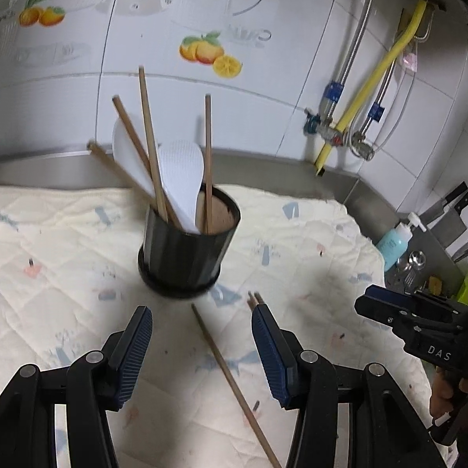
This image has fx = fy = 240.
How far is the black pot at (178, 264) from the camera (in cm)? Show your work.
Real size: about 9.4 cm
Edges: (145, 224), (224, 254)
Size in the image = sqrt((224 - 145)^2 + (254 - 224)^2) = 85 px
Distance = focal length * real size / size in the image = 240 * 9.4 / 85 = 26.5 cm
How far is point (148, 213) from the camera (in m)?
0.25
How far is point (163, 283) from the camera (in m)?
0.29
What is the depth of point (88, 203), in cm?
33.5
